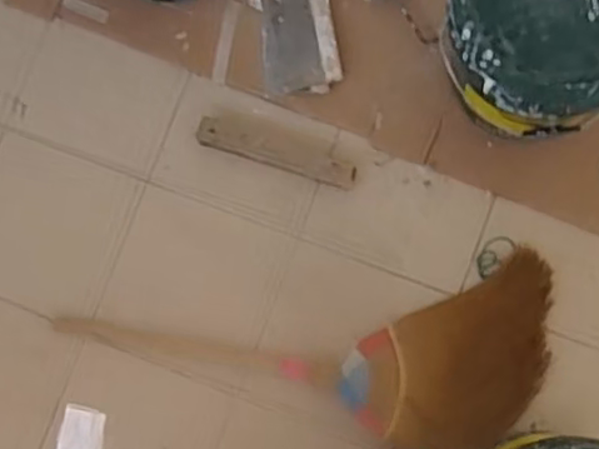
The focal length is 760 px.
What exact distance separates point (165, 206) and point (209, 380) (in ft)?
1.114

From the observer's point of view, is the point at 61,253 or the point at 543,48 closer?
the point at 543,48

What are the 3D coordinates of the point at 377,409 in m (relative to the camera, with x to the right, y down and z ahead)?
(0.135, 0.321, 1.319)

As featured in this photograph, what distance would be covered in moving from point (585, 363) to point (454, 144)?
17.93 inches

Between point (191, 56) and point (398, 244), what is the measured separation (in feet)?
1.775

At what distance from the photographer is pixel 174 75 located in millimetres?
1515

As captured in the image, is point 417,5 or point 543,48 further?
point 417,5

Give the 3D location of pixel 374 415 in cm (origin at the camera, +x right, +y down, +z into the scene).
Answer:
(13.0, 33.2, 131.9)

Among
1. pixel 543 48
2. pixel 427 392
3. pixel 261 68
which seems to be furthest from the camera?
pixel 261 68

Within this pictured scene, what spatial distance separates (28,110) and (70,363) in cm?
50.9

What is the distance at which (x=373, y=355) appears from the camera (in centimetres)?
133.4

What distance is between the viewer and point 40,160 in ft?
4.964

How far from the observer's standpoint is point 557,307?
4.418 ft

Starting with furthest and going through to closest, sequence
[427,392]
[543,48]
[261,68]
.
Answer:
[261,68] → [427,392] → [543,48]

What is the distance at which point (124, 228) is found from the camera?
1473 millimetres

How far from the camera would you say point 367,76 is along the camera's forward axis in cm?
144.8

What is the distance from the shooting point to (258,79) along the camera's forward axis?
4.841 ft

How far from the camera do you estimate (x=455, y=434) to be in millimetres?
1322

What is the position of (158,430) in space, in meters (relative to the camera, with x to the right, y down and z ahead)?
(-0.265, 0.388, 1.435)

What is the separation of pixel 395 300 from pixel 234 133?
0.432m

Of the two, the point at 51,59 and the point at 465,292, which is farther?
the point at 51,59

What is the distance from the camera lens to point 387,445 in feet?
4.326

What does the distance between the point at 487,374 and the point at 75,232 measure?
81.9 centimetres
